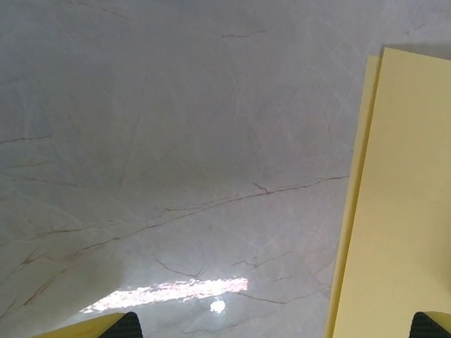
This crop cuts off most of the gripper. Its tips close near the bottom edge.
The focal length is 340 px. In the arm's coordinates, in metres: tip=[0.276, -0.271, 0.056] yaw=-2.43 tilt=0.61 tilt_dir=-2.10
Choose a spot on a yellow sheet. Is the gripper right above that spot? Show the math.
Yellow sheet: pixel (427, 179)
Going straight down, the gripper lands at: (215, 275)
Gap right in the picture ≈ 0.107 m
Gap up in the picture ≈ 0.025 m
Picture right, in the arm's axes = (cos(yaw), sin(yaw)) = (cos(-2.43), sin(-2.43)) = (-0.757, -0.653)
Picture up, in the arm's axes = (-sin(yaw), cos(yaw)) = (0.653, -0.757)
Move = gap right · picture right + gap up · picture up = 0.107 · (-0.757, -0.653) + 0.025 · (0.653, -0.757) = (-0.065, -0.089) m
New position = tip + move = (0.276, -0.271) + (-0.065, -0.089) = (0.211, -0.360) m
Distance to move = √((-0.065)² + (-0.089)²) = 0.110 m
Lined up (within 0.02 m)? 0.110 ≥ 0.02, so no
